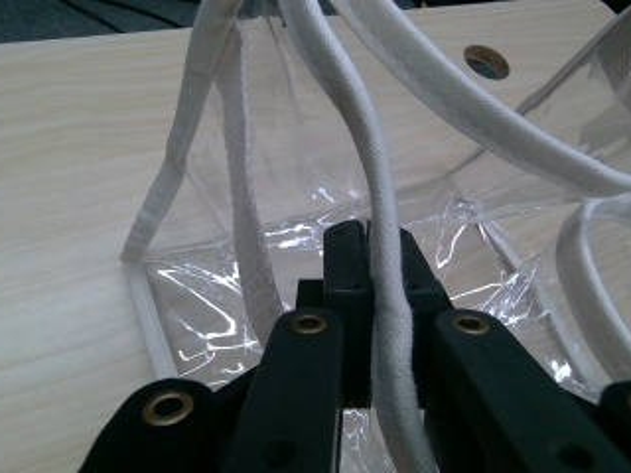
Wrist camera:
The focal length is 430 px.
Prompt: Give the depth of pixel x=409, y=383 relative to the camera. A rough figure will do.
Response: Approximately 77mm.

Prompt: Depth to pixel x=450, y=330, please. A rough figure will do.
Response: Approximately 73mm.

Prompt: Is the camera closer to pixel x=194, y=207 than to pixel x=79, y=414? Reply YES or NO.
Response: NO

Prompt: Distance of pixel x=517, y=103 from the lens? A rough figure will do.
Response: Roughly 403mm from the viewpoint.

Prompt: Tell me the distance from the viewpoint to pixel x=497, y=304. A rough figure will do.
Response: I'd say 298mm.

